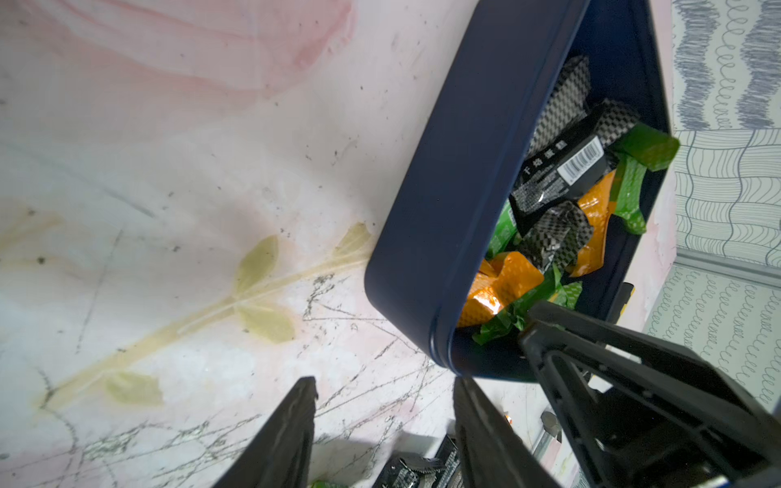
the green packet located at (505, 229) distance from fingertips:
122 millimeters
